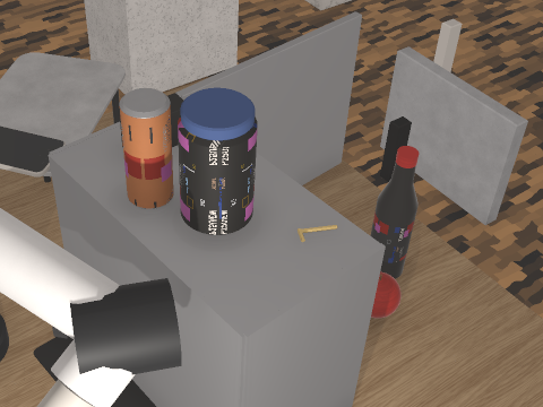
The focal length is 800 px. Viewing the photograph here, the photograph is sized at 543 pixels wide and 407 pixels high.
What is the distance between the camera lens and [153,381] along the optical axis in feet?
3.383

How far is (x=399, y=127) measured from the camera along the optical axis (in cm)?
254.3

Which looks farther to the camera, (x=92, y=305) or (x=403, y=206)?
(x=403, y=206)

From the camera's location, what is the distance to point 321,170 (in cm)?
144.1

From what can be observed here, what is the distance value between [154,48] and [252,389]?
2202 millimetres

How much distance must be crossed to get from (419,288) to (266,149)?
32.4 cm

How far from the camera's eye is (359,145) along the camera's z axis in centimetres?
283.8

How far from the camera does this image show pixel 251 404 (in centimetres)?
86.5

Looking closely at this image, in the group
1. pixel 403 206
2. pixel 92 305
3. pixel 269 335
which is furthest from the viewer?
pixel 403 206

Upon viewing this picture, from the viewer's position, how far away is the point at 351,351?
3.204ft

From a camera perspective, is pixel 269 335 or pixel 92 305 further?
pixel 269 335

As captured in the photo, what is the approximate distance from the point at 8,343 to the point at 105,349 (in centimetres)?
46.0

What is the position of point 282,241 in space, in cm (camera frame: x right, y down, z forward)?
(1.2, 4.2, 88.1)

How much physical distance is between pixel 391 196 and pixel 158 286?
50.5cm

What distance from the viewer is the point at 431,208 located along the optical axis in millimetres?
2604

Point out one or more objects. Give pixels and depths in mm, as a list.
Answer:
- jar (217, 161): 806 mm
- can (147, 147): 845 mm
- phone (0, 147): 1060 mm
- bottle (397, 211): 1170 mm

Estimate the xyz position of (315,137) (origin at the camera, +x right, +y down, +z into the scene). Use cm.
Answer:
(7.4, -11.2, 136.8)

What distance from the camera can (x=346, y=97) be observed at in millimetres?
1373
